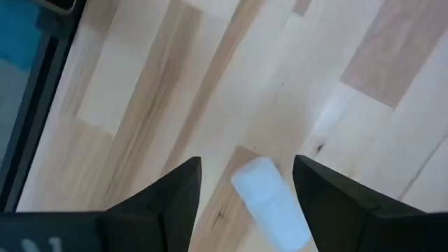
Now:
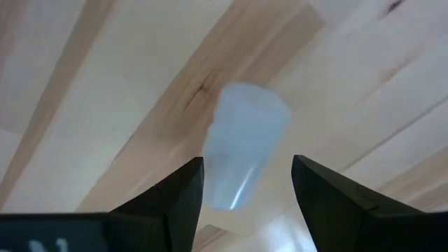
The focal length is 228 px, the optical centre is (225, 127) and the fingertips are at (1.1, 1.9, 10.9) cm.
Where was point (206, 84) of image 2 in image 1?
[222, 211]
